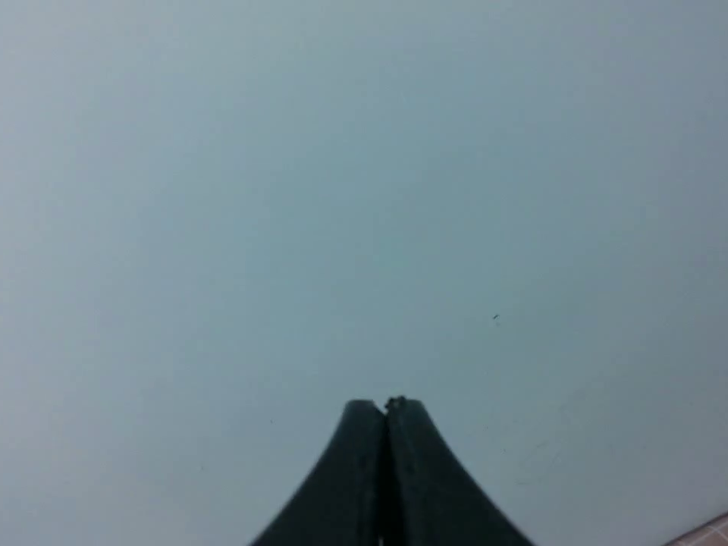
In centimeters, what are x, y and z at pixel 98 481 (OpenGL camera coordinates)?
(-18.6, -14.7, -48.2)

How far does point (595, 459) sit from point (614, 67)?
37.7 cm

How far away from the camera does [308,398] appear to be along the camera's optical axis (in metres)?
0.511

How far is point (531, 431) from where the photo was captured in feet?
2.008

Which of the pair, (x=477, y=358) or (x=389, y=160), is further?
(x=477, y=358)

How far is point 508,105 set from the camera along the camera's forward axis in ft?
1.521

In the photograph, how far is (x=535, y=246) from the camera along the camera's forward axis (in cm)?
52.2

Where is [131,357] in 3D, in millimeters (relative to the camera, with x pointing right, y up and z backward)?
(-152, -55, -449)

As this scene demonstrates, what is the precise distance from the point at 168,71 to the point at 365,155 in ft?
0.425

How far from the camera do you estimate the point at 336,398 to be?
0.520 m

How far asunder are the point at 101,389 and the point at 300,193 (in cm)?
18.4

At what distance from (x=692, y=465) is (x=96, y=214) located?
0.650 meters

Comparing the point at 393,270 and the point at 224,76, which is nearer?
the point at 224,76

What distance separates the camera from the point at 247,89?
15.75 inches

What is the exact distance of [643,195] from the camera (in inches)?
21.26

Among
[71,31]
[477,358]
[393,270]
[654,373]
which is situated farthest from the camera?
[654,373]

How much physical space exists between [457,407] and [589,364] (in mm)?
130

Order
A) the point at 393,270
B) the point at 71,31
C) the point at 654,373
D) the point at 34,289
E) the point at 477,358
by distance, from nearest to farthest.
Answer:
the point at 71,31
the point at 34,289
the point at 393,270
the point at 477,358
the point at 654,373

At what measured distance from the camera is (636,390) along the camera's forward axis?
2.102 ft

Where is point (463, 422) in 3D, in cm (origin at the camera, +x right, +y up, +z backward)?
(8.4, -12.6, -57.6)

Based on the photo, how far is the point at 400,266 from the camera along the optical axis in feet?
1.601

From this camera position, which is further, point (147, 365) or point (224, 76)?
point (147, 365)

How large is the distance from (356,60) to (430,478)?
36.1 cm
